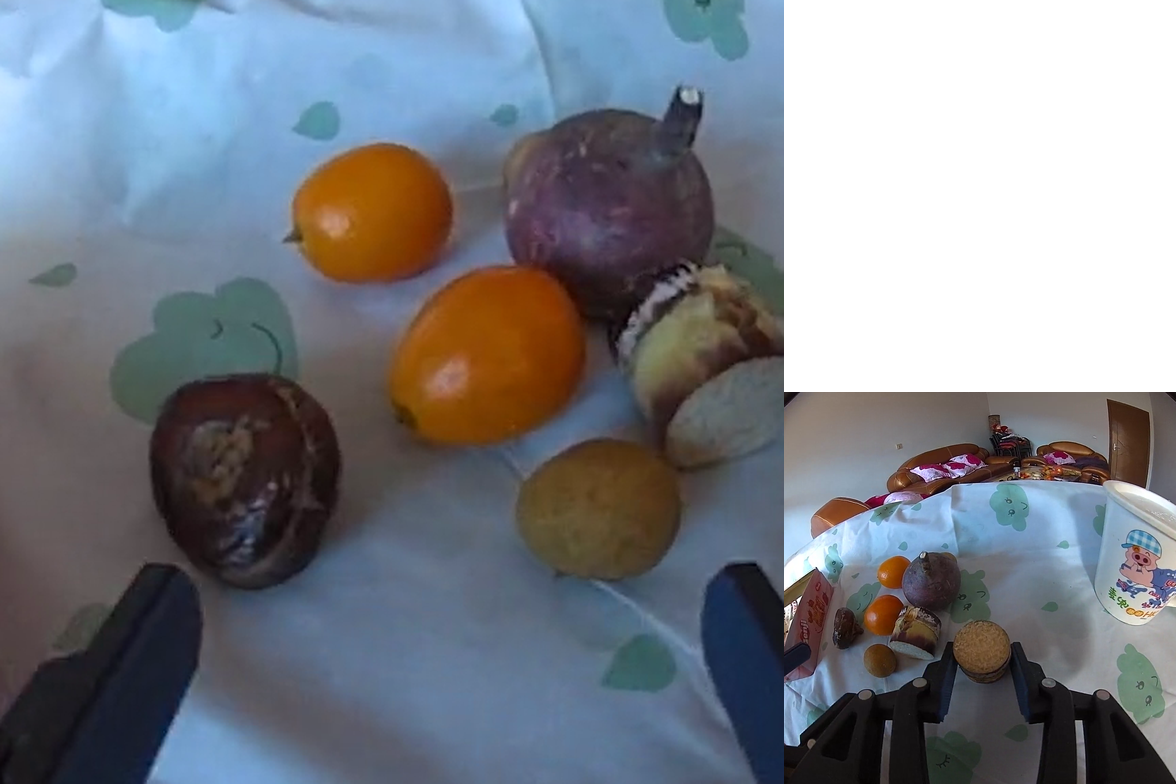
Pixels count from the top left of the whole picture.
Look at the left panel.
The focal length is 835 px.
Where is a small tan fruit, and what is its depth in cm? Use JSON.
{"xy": [600, 508], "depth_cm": 13.9}
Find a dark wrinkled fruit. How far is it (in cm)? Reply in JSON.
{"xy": [247, 483], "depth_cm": 14.1}
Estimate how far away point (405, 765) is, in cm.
12.5
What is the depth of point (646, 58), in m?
0.255
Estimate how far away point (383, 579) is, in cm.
15.1
